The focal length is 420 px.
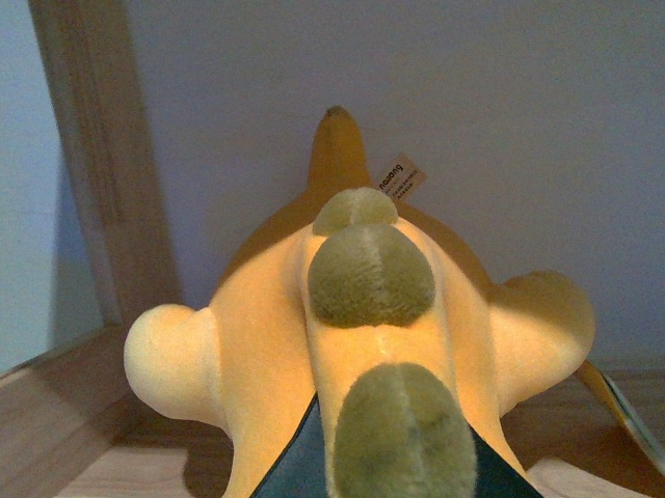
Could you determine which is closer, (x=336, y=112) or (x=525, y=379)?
(x=525, y=379)

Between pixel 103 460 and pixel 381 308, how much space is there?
0.258 metres

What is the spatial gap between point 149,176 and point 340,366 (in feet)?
0.957

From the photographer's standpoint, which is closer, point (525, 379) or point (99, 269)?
point (525, 379)

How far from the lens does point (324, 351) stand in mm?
74

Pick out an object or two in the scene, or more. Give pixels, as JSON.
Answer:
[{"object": "small white label", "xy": [402, 177]}, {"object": "back wall", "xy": [500, 93]}]

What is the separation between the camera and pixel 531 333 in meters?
0.149

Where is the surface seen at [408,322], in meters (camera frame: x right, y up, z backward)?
(0.013, -0.012, -0.072)

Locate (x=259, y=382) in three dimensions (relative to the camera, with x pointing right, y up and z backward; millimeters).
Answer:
(-21, -38, -121)

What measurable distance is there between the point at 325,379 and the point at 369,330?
0.012 meters

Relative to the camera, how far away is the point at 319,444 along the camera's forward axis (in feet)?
0.209

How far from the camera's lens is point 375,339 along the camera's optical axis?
2.74 inches

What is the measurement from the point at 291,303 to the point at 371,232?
0.052 meters

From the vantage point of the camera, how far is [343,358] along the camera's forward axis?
7.0cm

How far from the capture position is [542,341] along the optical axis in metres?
0.149

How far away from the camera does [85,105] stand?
26.4 centimetres

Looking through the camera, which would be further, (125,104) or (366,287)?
(125,104)

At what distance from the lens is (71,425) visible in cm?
23.5
